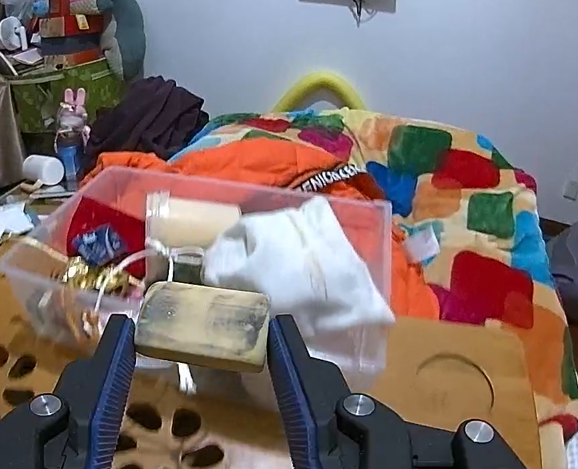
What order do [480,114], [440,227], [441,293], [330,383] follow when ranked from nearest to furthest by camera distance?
[330,383] → [441,293] → [440,227] → [480,114]

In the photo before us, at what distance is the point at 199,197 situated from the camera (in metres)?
0.349

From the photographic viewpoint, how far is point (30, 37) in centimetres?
153.1

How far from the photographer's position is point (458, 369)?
29.3 centimetres

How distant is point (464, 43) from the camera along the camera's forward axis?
1498 mm

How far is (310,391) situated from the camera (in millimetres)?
89

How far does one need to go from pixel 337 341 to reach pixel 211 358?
0.355ft

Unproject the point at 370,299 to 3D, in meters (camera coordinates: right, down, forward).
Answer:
(0.044, 0.034, 0.214)

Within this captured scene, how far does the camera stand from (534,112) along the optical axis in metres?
1.566

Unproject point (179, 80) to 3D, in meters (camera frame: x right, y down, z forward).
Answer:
(-0.503, -0.747, 1.841)

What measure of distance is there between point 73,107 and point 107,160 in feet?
2.438

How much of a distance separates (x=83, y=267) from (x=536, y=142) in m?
1.951

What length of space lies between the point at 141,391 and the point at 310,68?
1.696 m

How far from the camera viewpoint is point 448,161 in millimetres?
867

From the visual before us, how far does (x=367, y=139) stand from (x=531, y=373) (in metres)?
0.708

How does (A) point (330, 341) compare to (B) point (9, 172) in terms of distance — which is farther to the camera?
(B) point (9, 172)

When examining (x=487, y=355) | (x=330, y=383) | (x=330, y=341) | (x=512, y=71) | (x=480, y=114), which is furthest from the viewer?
(x=480, y=114)

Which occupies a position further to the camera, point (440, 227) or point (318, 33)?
point (318, 33)

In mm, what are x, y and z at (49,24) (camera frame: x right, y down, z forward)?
(-1012, -947, 1422)

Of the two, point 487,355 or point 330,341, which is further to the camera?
point 487,355

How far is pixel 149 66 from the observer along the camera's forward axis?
182.2cm

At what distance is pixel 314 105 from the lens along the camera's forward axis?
70.41 inches

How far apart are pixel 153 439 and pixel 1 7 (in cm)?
223.8
